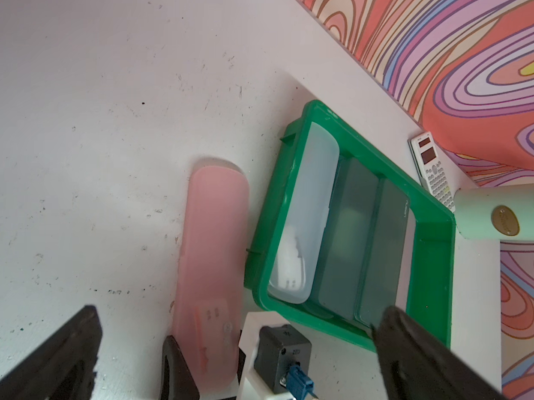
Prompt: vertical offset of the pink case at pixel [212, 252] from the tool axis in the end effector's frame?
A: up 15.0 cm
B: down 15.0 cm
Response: B

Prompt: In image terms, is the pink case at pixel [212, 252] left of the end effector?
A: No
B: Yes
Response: B

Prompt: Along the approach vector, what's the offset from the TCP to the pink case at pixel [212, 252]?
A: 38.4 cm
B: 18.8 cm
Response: B

